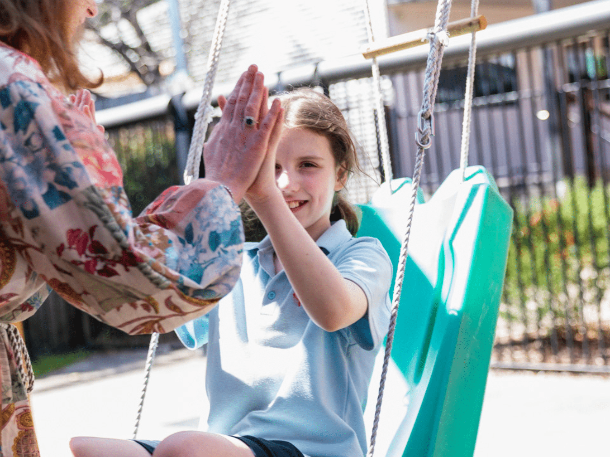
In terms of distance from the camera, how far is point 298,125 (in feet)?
5.01

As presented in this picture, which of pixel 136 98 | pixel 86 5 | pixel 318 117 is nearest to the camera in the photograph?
pixel 86 5

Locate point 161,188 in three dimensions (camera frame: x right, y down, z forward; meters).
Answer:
(-1.38, -0.38, 6.12)

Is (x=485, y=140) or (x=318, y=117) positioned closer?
(x=318, y=117)

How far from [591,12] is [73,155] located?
9.53ft

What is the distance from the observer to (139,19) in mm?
12234

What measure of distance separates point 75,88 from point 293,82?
298 centimetres

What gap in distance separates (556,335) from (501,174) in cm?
467

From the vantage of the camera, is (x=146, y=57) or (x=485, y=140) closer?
(x=485, y=140)

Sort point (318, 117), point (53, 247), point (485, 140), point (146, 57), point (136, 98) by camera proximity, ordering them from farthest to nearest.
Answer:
point (146, 57) → point (485, 140) → point (136, 98) → point (318, 117) → point (53, 247)

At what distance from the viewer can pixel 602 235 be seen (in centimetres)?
426

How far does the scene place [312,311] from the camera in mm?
1206

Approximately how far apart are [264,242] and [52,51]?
31.3 inches

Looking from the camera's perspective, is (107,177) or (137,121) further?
(137,121)

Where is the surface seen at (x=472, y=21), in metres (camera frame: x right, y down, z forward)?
(0.46, -0.57, 1.76)

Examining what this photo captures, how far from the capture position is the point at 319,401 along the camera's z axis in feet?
4.34

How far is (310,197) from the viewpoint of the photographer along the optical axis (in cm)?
150

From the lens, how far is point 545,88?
6777 mm

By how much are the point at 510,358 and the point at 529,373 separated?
241mm

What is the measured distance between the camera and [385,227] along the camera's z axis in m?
1.92

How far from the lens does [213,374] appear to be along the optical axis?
57.4 inches

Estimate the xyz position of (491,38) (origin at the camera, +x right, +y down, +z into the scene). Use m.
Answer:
(0.94, -0.95, 3.19)

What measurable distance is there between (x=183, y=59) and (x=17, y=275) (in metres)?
9.31
